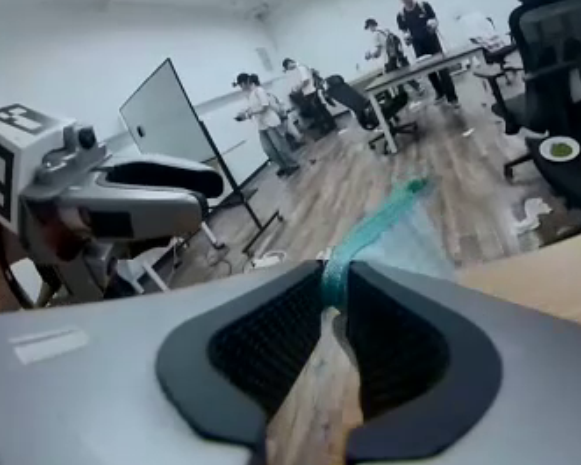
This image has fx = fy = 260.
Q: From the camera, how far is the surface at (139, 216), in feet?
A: 0.5 feet or so.
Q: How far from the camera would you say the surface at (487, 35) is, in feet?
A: It's roughly 8.0 feet from the lens.
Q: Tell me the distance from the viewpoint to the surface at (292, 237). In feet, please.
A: I'd estimate 7.7 feet.
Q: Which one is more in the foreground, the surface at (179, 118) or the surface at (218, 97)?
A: The surface at (179, 118), I think.
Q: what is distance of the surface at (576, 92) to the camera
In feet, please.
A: It's about 2.1 feet away.
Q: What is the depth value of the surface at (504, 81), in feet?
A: The surface at (504, 81) sits about 8.4 feet away.
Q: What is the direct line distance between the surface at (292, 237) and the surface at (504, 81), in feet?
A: The distance is about 11.9 feet.
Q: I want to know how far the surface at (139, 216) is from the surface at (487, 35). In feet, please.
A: I'd say 15.1 feet.
